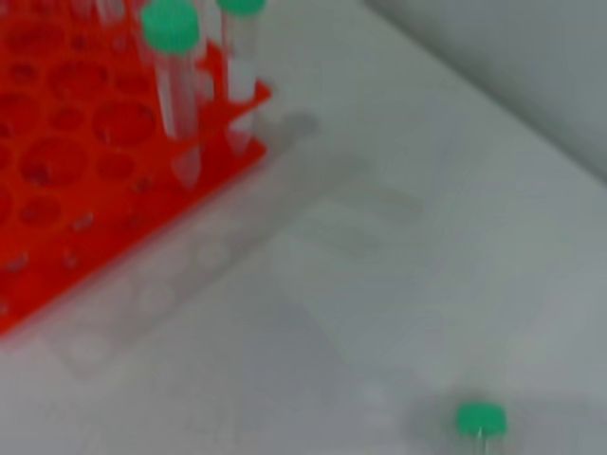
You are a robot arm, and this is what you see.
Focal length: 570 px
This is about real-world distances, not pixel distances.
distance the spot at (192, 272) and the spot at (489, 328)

That's roughly 16.4 centimeters.

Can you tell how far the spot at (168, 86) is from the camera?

Depth: 26.0 centimeters.

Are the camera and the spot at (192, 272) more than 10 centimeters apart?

Yep.

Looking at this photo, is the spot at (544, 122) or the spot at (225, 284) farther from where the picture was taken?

The spot at (544, 122) lies farther out.

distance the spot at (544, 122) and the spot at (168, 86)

The distance is about 26.2 centimeters.

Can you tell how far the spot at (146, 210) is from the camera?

Roughly 32.1 centimeters from the viewpoint.

